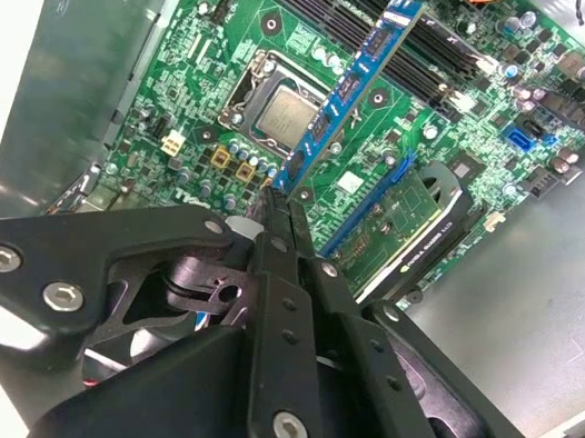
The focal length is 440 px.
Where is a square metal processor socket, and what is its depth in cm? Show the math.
Position in the image: (283, 111)
Opposite edges: (273, 138), (300, 95)
Apparent span = sqrt((300 - 273)**2 + (138 - 95)**2) = 51 px
Physical span ~ 3.0 cm
Distance = focal length * physical span / apparent span = 440 * 3.0 / 51 = 25.9 cm
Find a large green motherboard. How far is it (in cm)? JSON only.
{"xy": [224, 48], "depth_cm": 25.3}
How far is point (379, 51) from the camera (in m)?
0.170
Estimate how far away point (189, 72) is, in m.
0.262
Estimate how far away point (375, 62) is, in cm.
16.9
